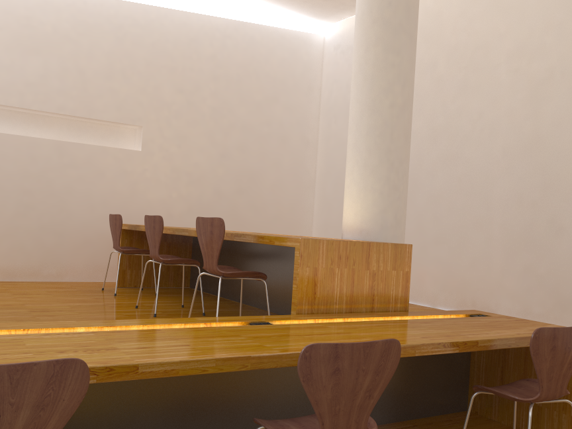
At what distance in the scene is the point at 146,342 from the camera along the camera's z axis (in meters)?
2.01

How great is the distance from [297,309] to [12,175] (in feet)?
12.6

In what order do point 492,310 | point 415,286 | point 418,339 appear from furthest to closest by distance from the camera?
point 415,286 > point 492,310 > point 418,339

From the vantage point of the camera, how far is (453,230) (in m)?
5.39

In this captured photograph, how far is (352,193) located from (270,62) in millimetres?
3625

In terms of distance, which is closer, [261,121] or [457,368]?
[457,368]

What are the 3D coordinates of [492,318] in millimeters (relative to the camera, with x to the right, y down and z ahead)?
(1146, 574, 3217)

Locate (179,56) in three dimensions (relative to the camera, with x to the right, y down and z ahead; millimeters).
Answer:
(-1152, -1713, 6435)

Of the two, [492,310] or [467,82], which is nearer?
[492,310]

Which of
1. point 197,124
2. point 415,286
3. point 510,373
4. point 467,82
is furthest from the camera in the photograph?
point 197,124

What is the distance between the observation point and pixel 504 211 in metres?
4.92

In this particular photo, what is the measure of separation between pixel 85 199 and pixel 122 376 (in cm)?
456

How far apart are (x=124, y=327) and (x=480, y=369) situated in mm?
2164

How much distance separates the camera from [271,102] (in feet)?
23.1

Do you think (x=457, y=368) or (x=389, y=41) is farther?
(x=389, y=41)

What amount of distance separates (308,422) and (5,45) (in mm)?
5019

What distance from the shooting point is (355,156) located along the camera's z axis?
3.87m

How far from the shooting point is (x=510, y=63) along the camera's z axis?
498cm

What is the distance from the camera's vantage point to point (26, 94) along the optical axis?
18.5 feet

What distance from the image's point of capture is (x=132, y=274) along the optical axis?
5663 millimetres

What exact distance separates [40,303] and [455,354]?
9.60ft

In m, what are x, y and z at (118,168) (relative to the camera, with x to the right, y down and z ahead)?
(-1.72, -0.47, 6.10)

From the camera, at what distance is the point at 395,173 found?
3.81 meters
